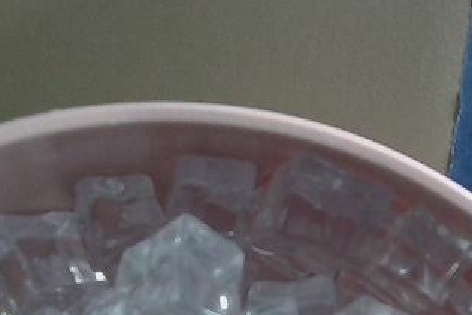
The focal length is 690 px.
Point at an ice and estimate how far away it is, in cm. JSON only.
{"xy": [120, 212], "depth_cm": 17.4}
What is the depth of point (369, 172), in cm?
14.9
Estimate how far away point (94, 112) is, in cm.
11.8
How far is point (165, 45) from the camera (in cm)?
21.5
